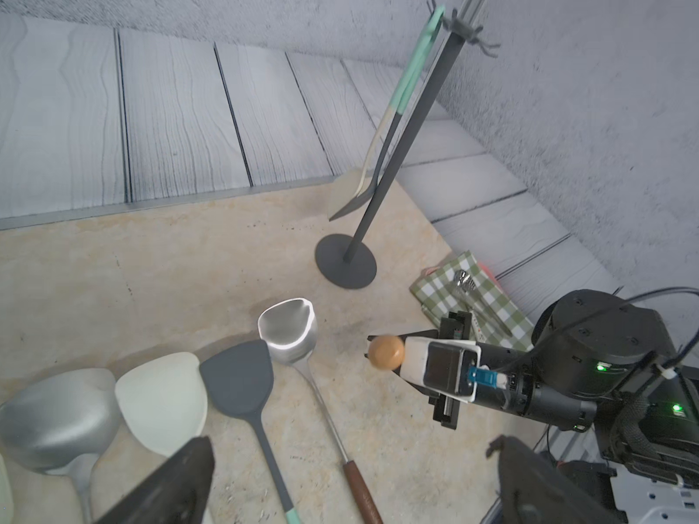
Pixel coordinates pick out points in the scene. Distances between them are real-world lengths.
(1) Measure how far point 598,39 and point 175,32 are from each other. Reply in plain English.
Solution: Best guess: 27 inches.
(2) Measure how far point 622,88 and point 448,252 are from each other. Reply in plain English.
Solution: Best guess: 16 inches.
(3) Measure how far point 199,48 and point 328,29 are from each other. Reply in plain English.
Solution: Best guess: 9 inches.
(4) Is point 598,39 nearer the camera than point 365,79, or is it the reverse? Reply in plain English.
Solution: Point 598,39 sits closer.
